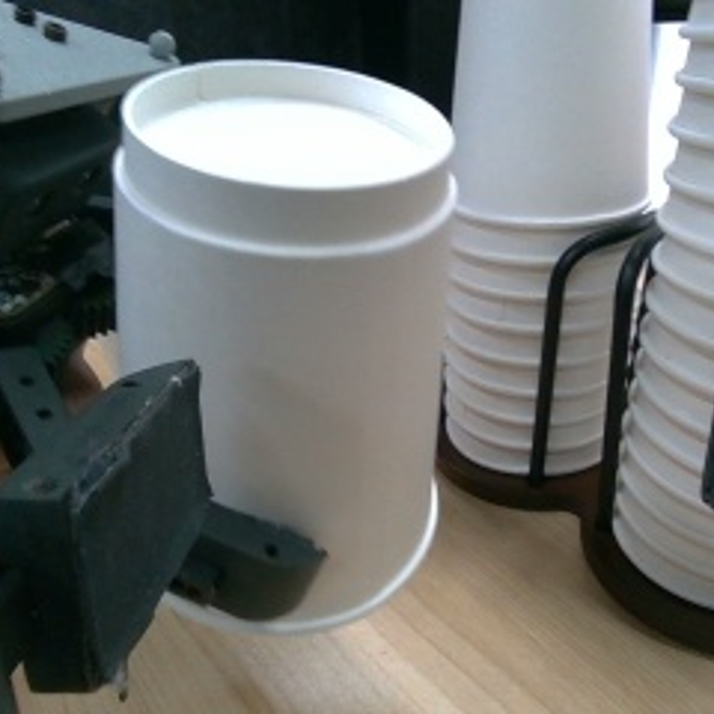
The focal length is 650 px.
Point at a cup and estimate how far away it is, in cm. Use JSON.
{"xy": [287, 185], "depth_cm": 9.8}
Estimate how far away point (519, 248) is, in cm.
24.7
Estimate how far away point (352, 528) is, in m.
0.137
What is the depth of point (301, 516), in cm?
13.3
